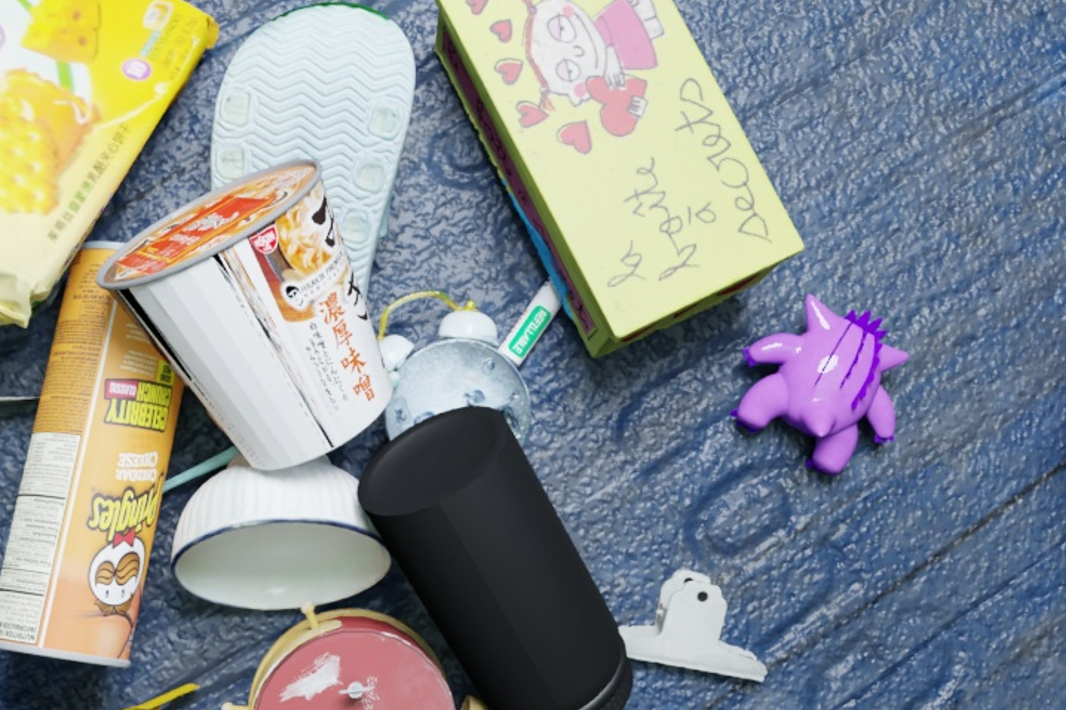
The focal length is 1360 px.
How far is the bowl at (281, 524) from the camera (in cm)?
74.4
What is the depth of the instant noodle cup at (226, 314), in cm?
69.0
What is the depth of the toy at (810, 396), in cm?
80.2
